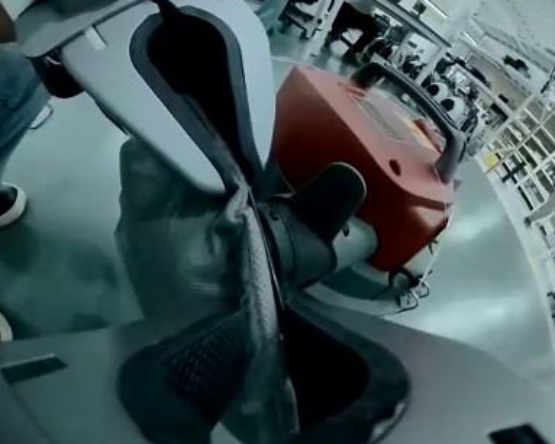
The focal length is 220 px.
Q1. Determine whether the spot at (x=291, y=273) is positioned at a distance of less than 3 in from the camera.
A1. no

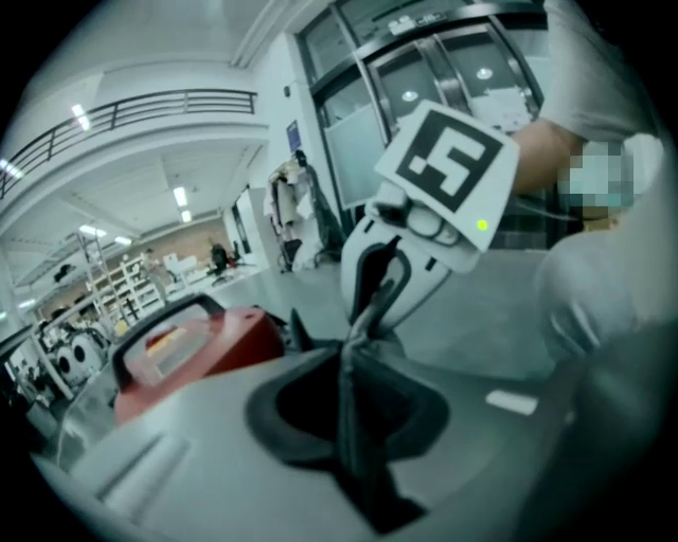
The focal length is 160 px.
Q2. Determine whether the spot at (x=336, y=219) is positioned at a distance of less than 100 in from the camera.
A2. yes

